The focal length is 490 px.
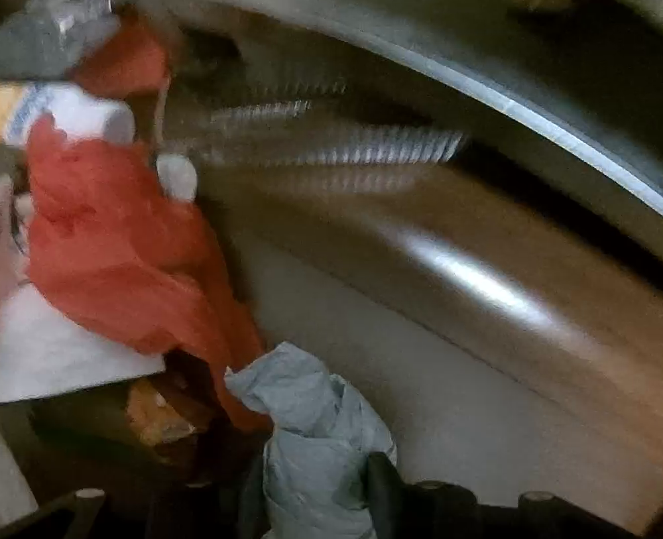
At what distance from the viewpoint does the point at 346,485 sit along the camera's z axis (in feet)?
0.399

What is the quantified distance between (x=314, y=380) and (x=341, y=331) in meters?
0.127

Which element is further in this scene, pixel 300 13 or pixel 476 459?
pixel 476 459

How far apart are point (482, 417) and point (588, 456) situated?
71mm

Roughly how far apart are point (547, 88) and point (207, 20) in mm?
145

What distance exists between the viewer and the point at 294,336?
0.262 meters

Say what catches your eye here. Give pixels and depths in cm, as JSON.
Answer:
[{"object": "grey wrapper", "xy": [42, 40], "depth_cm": 25.1}, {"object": "white-and-orange packet", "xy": [62, 116], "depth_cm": 25.4}, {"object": "crumpled grey paper towel", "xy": [314, 447], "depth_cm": 12.3}]

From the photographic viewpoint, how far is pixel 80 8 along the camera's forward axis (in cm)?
24.5

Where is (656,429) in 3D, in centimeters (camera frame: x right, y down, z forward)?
(19.9, 8.8, 24.1)

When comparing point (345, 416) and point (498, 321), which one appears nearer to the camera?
point (345, 416)

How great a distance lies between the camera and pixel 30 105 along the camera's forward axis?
0.253 metres

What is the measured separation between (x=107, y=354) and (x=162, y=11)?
0.166 meters

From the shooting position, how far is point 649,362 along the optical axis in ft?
0.821

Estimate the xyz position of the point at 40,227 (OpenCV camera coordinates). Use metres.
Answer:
(-0.142, -0.026, 0.212)

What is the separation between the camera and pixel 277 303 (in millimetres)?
266

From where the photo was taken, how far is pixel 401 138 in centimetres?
28.4

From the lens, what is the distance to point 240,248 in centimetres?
27.4

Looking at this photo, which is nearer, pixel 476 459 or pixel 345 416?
pixel 345 416
